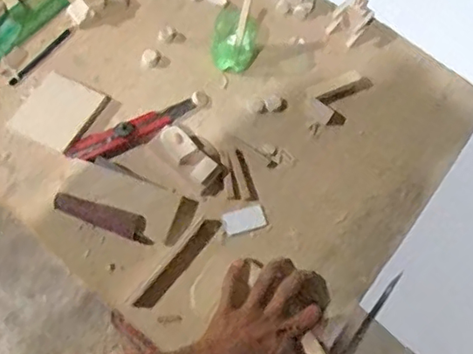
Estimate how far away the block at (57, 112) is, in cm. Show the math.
Edge pixels: (80, 83), (34, 142)
Physical span parallel to the image plane ≈ 9.6 cm
Apparent span = √((80 − 34)² + (142 − 83)²) = 75 px
Focal length ≈ 550 px
Depth = focal length × physical span ÷ apparent span = 550 × 9.6 ÷ 75 = 70.4 cm
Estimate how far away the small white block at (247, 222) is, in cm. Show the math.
Edge pixels: (222, 227), (265, 213)
Physical span parallel to the image plane ≈ 5.3 cm
Apparent span = √((265 − 222)² + (227 − 213)²) = 45 px
Depth = focal length × physical span ÷ apparent span = 550 × 5.3 ÷ 45 = 64.8 cm
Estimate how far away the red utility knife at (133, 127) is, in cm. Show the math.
Edge pixels: (66, 156), (196, 107)
Physical span parallel to the image plane ≈ 17.6 cm
Apparent span = √((196 − 66)² + (156 − 107)²) = 139 px
Depth = focal length × physical span ÷ apparent span = 550 × 17.6 ÷ 139 = 69.6 cm
